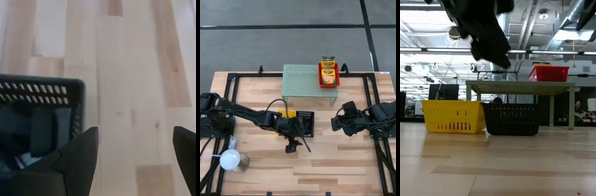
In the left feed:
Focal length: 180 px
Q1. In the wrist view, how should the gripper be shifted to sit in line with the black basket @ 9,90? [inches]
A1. 5.0 inches to the left, 0.1 inches up

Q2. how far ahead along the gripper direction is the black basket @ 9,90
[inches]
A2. About 3.3 inches

